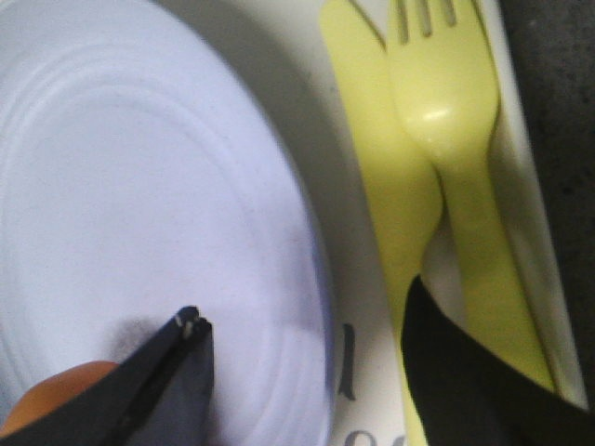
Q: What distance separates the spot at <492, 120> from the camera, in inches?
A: 4.5
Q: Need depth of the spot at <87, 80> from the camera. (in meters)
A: 0.194
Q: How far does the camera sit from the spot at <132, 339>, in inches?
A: 7.8
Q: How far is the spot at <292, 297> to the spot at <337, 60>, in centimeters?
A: 7.8
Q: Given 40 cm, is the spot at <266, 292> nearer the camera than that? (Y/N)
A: Y.
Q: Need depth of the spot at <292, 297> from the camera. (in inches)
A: 6.2
